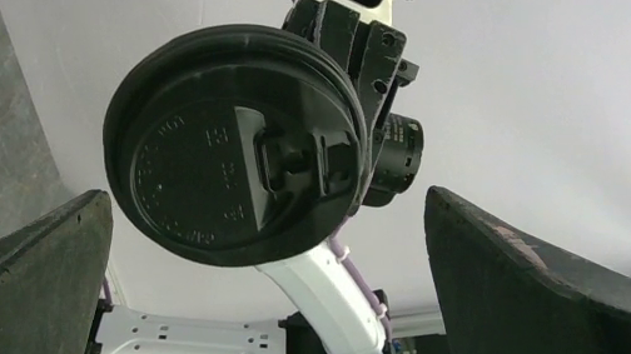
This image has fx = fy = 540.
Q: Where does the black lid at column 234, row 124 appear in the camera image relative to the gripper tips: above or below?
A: above
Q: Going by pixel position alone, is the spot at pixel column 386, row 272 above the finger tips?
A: no
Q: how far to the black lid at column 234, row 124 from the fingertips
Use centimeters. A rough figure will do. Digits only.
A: 3
